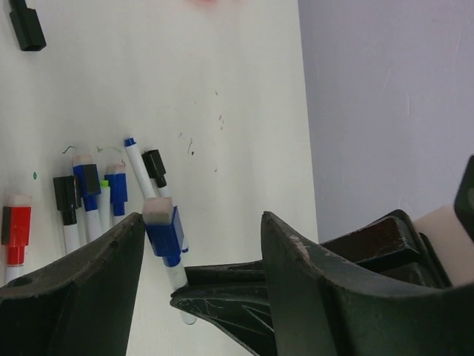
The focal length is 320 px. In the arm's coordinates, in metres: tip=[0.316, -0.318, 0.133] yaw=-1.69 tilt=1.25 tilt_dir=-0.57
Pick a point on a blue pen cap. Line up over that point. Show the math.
Blue pen cap: pixel (164, 233)
Spot straight below the gripper: (70, 221)
Offset right in the image ≈ -0.019 m (measured in the arm's xy plane; from this camera angle, the point appears right of the landing spot)
Offset up in the image ≈ -0.006 m
Image right, in the arm's axes = (cos(yaw), sin(yaw)) = (cos(-1.69), sin(-1.69)) = (-0.119, -0.993)
Image up, in the arm's axes = (-sin(yaw), cos(yaw)) = (0.993, -0.119)
Move = offset right × image right + offset up × image up = -0.019 × (-0.119, -0.993) + (-0.006) × (0.993, -0.119) = (-0.004, 0.020) m
Target = tip + move = (0.316, -0.318) + (-0.004, 0.020) = (0.312, -0.298) m
Distance to move = √((-0.004)² + 0.020²) = 0.02040 m
Already lined up (within 0.02 m)? 0.02040 ≥ 0.02, so no
